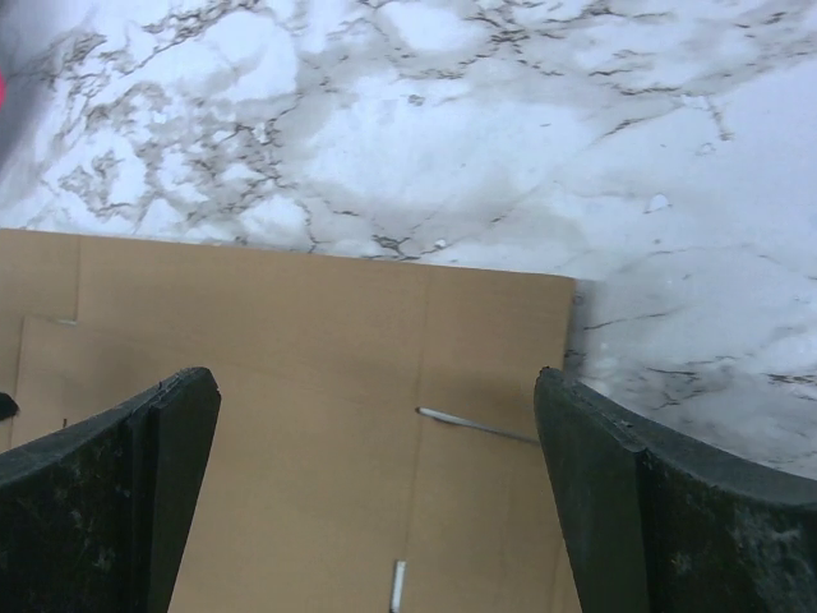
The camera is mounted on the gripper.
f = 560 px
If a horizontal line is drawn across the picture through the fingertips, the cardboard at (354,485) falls below it.
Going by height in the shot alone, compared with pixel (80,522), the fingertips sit higher.
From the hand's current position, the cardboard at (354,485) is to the left.
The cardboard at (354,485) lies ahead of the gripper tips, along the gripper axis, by 0.014 m.
